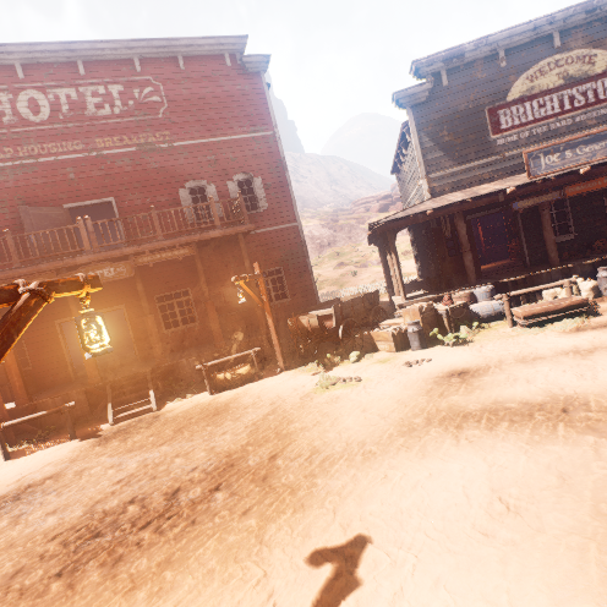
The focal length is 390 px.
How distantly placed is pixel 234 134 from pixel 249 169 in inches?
60.9

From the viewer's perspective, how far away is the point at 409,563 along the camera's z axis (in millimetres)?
3291

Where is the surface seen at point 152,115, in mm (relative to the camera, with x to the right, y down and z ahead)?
(-5941, -7353, 15488)

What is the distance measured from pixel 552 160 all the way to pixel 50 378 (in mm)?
18145

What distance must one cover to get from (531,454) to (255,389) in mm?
7252

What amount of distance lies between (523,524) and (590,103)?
597 inches

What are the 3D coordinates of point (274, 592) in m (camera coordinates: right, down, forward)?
(-0.25, 2.53, 3.35)

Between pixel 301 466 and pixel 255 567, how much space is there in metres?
1.89

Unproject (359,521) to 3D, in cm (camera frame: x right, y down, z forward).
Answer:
(57, 226, 399)

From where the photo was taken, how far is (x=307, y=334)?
11482mm

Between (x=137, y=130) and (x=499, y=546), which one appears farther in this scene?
(x=137, y=130)

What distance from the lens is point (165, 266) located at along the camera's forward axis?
609 inches

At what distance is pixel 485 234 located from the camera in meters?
21.7

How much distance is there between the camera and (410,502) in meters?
4.12

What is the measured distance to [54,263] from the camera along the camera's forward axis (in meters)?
11.3

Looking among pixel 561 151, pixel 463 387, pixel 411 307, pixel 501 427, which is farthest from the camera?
pixel 561 151

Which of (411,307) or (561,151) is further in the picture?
(561,151)

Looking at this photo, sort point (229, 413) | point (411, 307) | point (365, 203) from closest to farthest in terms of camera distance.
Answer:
point (229, 413), point (411, 307), point (365, 203)

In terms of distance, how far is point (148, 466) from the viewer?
272 inches

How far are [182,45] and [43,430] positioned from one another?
14913 millimetres

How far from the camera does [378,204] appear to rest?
2408 inches

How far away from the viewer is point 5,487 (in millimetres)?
7642

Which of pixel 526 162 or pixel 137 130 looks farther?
pixel 137 130
